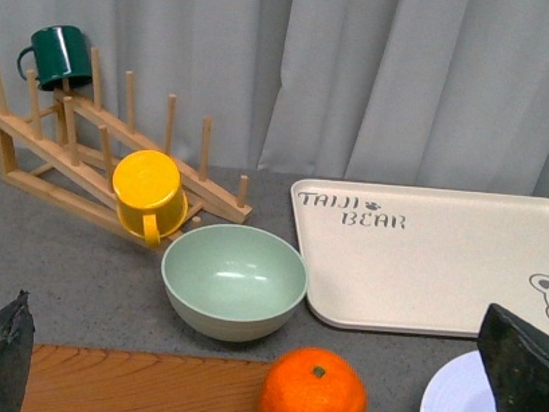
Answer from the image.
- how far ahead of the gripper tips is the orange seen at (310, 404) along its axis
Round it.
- 7 inches
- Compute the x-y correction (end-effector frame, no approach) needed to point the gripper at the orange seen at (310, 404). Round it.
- right by 3 inches, then down by 9 inches
